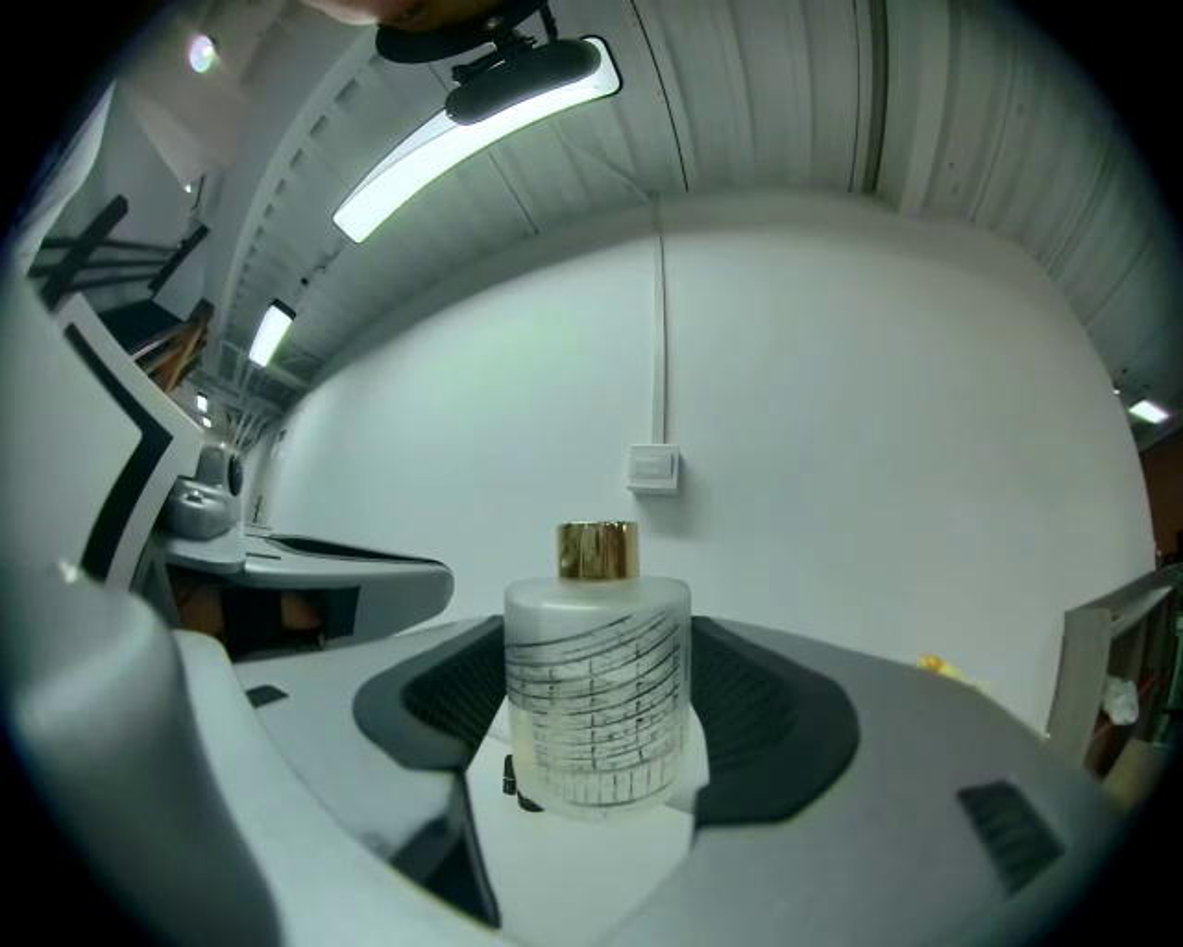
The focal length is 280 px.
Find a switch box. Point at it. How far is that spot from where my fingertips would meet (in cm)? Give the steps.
Where the fingertips would meet: at (577, 610), depth: about 10.7 cm
Switch box: at (647, 467), depth: about 49.1 cm
Ahead = object depth - fingertip depth = 49.1 - 10.7 = 38.4 cm
Right of the fingertips: about 10.0 cm
Down from the fingertips: about -7.4 cm
Total distance = sqrt(ahead^2 + right^2 + down^2) = sqrt(38.4^2 + 10.0^2 + (-7.4)^2) = 40.4 cm
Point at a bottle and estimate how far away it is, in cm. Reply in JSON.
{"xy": [597, 688], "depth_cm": 6.4}
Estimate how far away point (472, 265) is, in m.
1.226
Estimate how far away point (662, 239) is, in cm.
76.1
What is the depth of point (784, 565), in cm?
39.8
